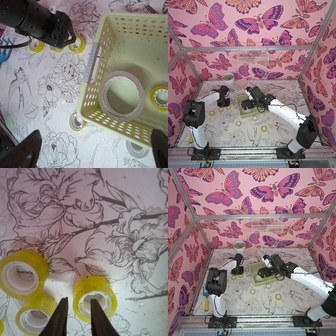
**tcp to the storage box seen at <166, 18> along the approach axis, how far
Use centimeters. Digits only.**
16.3

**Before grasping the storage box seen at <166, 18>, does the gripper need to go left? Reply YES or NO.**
NO.

